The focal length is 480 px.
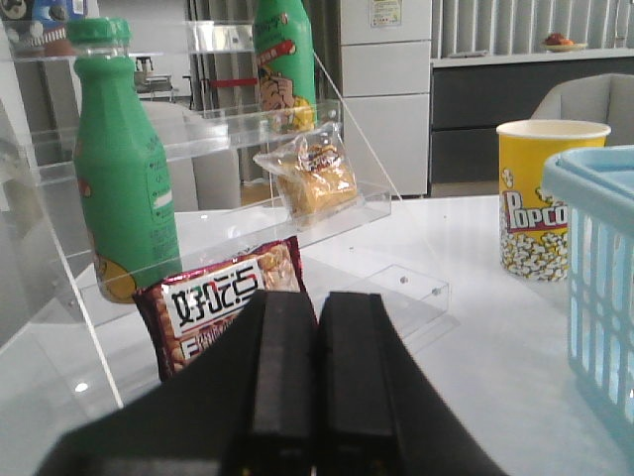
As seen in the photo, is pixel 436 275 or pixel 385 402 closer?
pixel 385 402

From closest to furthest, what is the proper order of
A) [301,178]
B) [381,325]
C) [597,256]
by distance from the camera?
1. [381,325]
2. [597,256]
3. [301,178]

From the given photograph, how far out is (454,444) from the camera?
0.227ft

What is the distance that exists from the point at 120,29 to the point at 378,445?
1.122 feet

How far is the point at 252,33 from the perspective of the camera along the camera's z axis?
0.550 m

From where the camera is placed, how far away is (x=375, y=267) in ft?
2.175

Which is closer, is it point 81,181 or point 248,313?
point 248,313

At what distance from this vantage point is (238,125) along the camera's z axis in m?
0.493

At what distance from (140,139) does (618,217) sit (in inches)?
12.50

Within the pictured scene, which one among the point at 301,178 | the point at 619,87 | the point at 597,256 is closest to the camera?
the point at 597,256

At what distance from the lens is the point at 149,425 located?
0.066 m

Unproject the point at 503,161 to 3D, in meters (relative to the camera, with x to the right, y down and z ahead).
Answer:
(0.221, -0.065, 0.580)

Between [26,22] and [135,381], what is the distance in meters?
0.335

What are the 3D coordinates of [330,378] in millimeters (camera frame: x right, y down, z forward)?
(2, 27, 82)

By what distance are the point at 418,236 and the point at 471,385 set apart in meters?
0.356

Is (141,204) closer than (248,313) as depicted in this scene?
No

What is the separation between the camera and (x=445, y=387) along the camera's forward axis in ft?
1.376

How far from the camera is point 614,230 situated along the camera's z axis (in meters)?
0.287

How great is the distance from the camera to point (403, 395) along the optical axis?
0.079 m

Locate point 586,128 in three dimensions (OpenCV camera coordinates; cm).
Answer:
(31.9, -10.4, 58.1)

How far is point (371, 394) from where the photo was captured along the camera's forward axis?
0.257 ft

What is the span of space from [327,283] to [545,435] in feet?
1.033
